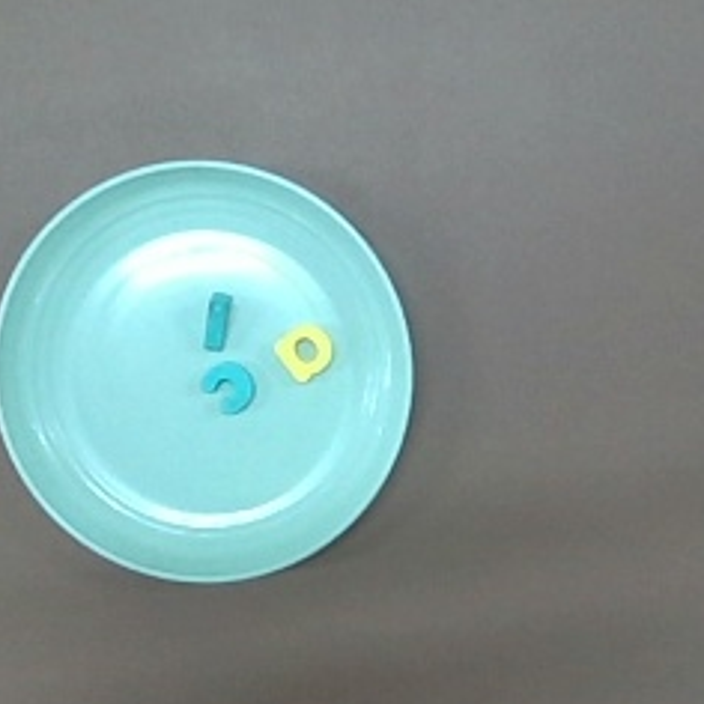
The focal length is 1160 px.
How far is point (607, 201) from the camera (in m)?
0.55
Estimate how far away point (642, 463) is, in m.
0.57
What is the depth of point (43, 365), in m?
0.55
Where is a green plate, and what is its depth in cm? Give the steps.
Position in the image: (201, 338)
Endpoints: (201, 162), (201, 580)
Size in the image = 580 − 162 = 418 px
Actual size ≈ 19.7 cm
Depth = focal length × actual size / size in the image = 1160 × 19.7 / 418 = 54.7 cm
